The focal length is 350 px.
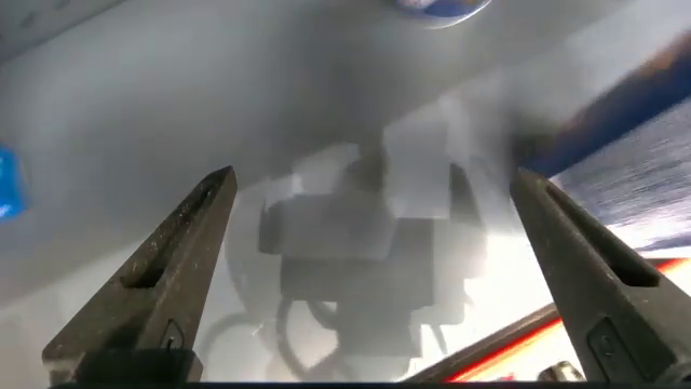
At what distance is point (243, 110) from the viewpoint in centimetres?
18.6

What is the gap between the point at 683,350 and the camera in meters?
0.06

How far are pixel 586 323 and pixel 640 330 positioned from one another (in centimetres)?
1.7

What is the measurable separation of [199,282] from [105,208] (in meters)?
0.12

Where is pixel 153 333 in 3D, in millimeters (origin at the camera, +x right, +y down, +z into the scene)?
(-38, 27, 70)

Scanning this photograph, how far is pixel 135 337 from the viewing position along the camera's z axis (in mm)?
65

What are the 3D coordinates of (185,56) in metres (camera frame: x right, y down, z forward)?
(-0.084, -0.076, 0.186)

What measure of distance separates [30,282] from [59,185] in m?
0.05

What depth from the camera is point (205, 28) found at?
187 millimetres

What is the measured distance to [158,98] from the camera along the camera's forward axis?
0.606 ft

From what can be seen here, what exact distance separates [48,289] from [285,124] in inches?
5.72

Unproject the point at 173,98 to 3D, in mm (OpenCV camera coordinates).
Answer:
(-89, -53, 185)

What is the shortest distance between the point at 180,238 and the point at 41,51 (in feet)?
0.61

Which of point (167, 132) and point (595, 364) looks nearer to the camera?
point (595, 364)

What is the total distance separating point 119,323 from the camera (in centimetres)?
6.8

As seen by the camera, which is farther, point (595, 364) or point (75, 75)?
point (75, 75)

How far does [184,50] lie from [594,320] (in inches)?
8.19

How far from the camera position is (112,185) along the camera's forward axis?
180 millimetres

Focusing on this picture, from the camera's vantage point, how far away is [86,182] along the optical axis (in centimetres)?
18.1

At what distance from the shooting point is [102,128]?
18.4 centimetres

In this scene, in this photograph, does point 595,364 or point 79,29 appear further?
point 79,29
